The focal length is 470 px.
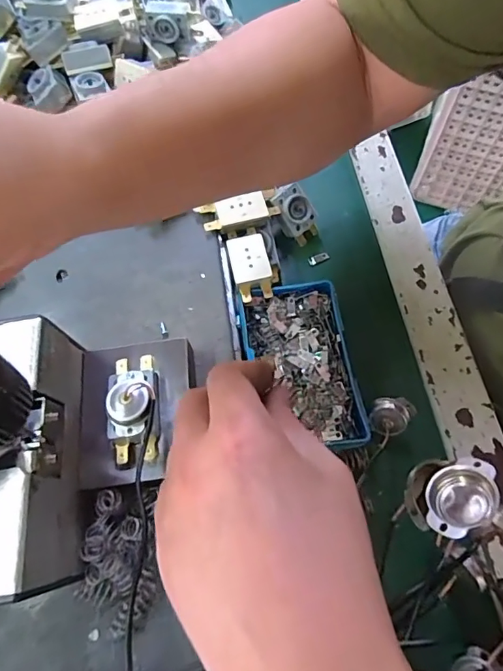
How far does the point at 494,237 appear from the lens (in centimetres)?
38.0

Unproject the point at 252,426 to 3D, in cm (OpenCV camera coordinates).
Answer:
(0.0, 3.3, 18.5)

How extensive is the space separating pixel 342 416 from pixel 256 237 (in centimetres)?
13.8

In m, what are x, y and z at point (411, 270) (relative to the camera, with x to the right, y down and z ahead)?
(0.125, -0.053, 0.366)

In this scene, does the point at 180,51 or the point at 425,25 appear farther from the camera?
the point at 180,51

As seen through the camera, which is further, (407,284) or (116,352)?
(407,284)

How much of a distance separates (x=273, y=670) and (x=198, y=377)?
0.598 ft

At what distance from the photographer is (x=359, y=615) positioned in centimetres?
16.1

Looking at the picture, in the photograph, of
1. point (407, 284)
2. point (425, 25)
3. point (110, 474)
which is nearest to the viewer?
point (425, 25)

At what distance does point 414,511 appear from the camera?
0.676 feet

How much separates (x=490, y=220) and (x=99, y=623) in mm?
399

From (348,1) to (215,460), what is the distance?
0.235 metres

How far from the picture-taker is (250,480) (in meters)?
0.171

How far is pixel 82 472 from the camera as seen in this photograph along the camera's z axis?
27.7 cm

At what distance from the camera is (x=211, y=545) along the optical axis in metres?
0.174

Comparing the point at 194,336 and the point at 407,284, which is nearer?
the point at 194,336

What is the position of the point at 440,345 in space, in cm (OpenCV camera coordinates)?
(13.7, 0.6, 34.6)

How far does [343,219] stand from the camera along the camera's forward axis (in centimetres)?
38.6

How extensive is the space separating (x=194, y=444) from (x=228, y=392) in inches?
0.95

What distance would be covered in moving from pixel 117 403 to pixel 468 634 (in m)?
0.234

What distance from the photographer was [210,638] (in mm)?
176

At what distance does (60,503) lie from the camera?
0.251 m

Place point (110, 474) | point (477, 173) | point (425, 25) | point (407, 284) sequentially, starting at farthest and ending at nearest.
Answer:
point (477, 173), point (407, 284), point (110, 474), point (425, 25)
